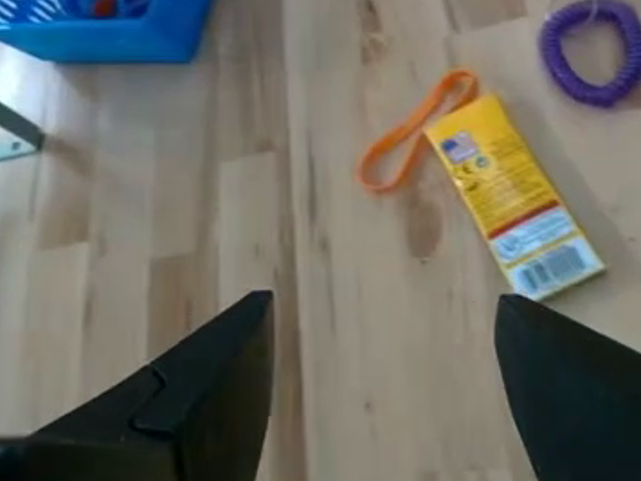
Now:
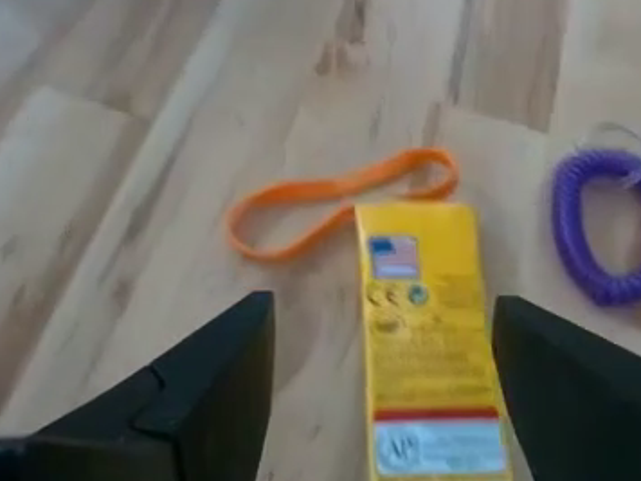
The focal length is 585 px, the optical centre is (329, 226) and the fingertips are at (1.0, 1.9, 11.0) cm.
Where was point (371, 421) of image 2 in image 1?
[488, 240]
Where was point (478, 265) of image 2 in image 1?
[510, 127]
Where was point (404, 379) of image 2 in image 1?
[495, 210]
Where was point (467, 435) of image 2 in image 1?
[544, 221]
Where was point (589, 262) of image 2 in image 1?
[583, 85]
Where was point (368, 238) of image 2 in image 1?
[440, 145]
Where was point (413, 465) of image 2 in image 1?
[521, 251]
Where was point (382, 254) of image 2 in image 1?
[452, 150]
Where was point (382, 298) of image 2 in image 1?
[463, 173]
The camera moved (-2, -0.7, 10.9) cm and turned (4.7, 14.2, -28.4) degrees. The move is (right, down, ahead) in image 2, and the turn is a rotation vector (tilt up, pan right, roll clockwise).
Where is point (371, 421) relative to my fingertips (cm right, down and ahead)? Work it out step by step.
In image 1: (488, 240)
Lens distortion: small
Without the rotation = (488, 240) rotated by (-4.7, -14.2, 28.4) degrees = (309, 323)
Parallax in y = 323 - 421 = -98 px
Pixels from centre = 323 - 226 = 97 px
Depth = (focal length * move down - pixels from centre * move ahead) / parallax = (585 * (-0.7) - 97 * 10.9) / (-98) = (-409.5 - 1057.3) / (-98) = -1466.8 / (-98) = 15.0 cm
Right of the camera = (x - centre x) * depth / focal length = (371 - 329) * 15.0 / 585 = 1.1 cm
Down from the camera = (y - centre y) * depth / focal length = (421 - 226) * 15.0 / 585 = 5.0 cm
Offset = (right, down, depth) - fingertips = (1.1, 5.0, 15.0) - (1.0, 1.9, 11.0) = (0.1, 3.1, 4.0) cm
Would the fingertips close on that exact spot? no
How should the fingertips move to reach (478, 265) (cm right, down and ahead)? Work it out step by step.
In image 1: (510, 127)
Lens distortion: small
Without the rotation = (510, 127) rotated by (-4.7, -14.2, 28.4) degrees = (377, 236)
Parallax in x = 377 - 478 = -101 px
Pixels from centre = 377 - 329 = 48 px
Depth = (focal length * move right - pixels from centre * move ahead) / parallax = (585 * (-2) - 48 * 10.9) / (-101) = (-1170 - 523.2) / (-101) = -1693.2 / (-101) = 16.8 cm
Right of the camera = (x - centre x) * depth / focal length = (478 - 329) * 16.8 / 585 = 4.3 cm
Down from the camera = (y - centre y) * depth / focal length = (265 - 226) * 16.8 / 585 = 1.1 cm
Offset = (right, down, depth) - fingertips = (4.3, 1.1, 16.8) - (1.0, 1.9, 11.0) = (3.3, -0.8, 5.8) cm
Would the fingertips close on that exact spot? no
